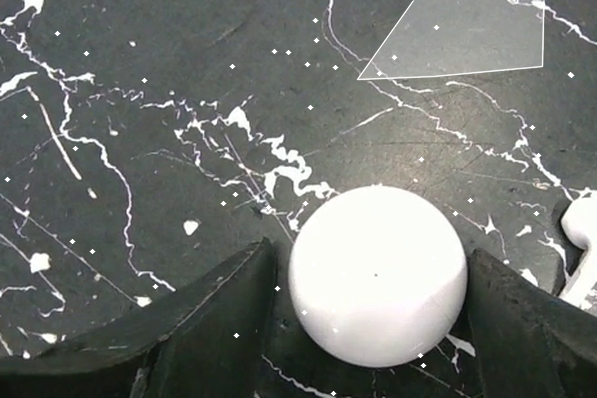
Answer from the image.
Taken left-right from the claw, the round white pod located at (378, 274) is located 3 mm to the right.
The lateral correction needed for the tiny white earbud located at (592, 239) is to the right.
